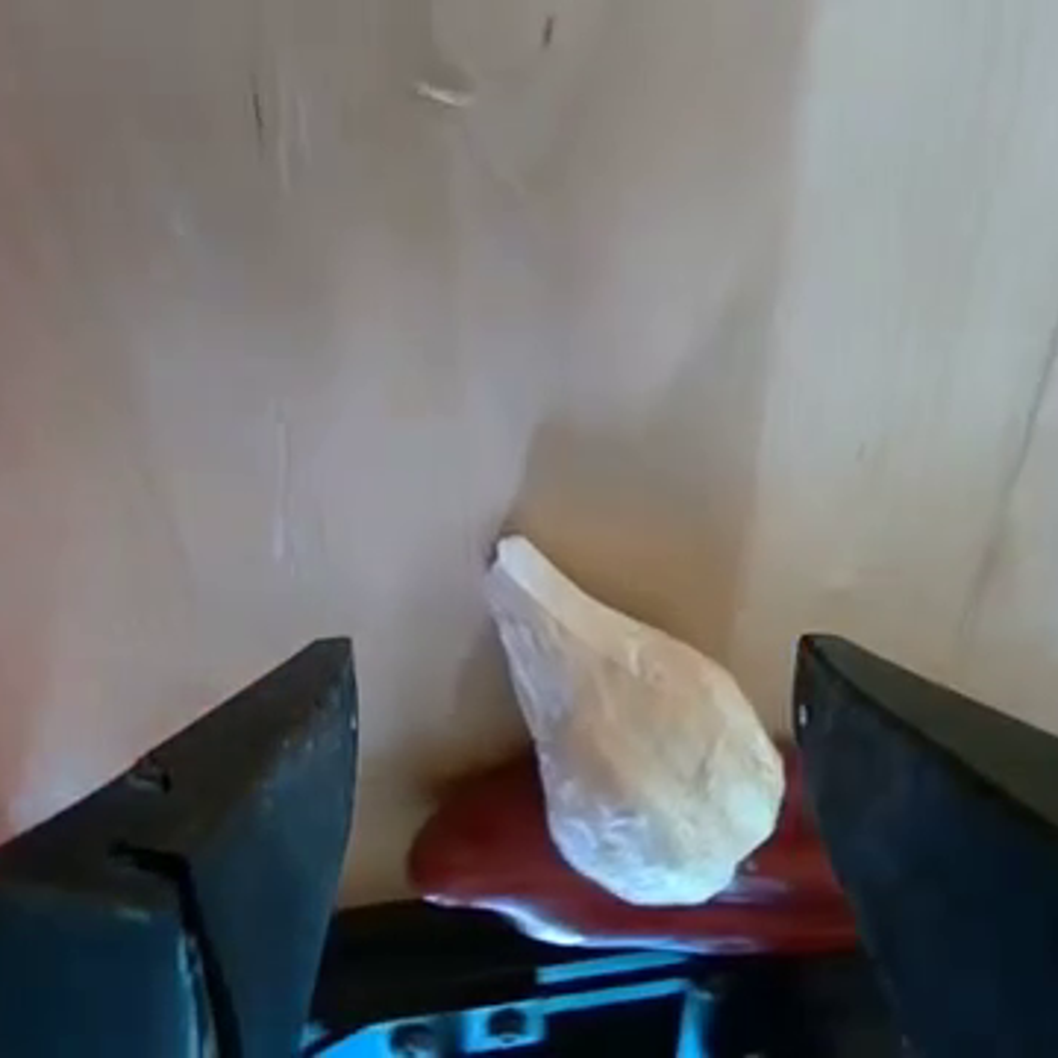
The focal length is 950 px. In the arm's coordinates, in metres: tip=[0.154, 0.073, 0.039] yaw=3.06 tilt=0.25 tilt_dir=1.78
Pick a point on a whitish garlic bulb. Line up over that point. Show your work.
Whitish garlic bulb: pixel (659, 759)
Where the gripper would land: (520, 460)
Gap right in the image ≈ 0.020 m
Gap up in the image ≈ -0.039 m
Image right, in the arm's axes = (cos(yaw), sin(yaw)) = (cos(3.06), sin(3.06)) = (-0.997, 0.082)
Image up, in the arm's axes = (-sin(yaw), cos(yaw)) = (-0.082, -0.997)
Move = gap right * image right + gap up * image up = 0.020 * (-0.997, 0.082) + (-0.039) * (-0.082, -0.997) = (-0.017, 0.041) m
New position = tip + move = (0.154, 0.073) + (-0.017, 0.041) = (0.137, 0.114) m
Length of the move = sqrt((-0.017)^2 + 0.041^2) = 0.044 m
Lined up before moving (within 0.02 m)? 0.044 >= 0.02, so no
